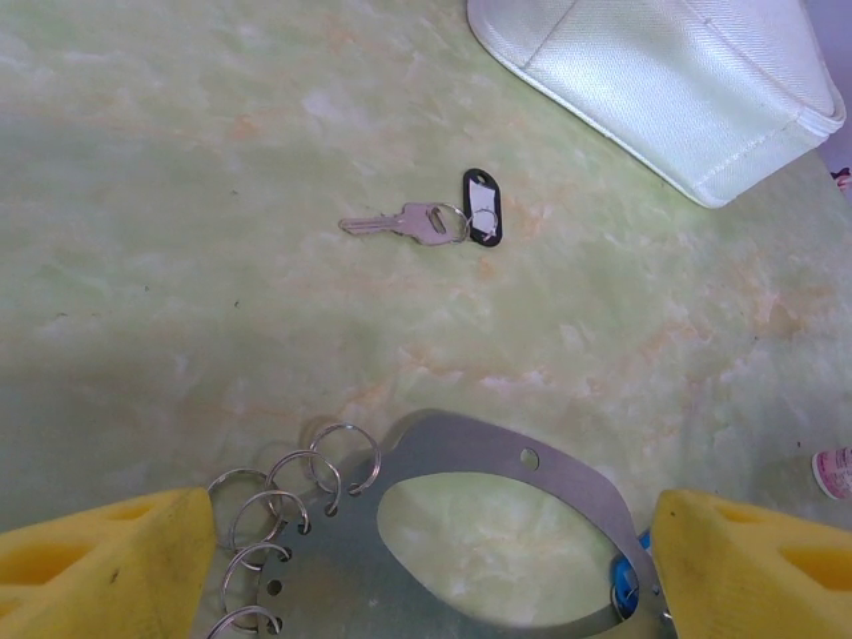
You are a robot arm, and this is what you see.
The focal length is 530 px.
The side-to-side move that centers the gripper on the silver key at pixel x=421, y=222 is 0.6 centimetres to the left.
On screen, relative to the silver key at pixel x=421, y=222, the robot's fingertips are lower.
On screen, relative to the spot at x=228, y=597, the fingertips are higher.
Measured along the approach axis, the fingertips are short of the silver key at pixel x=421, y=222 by 16.2 centimetres.
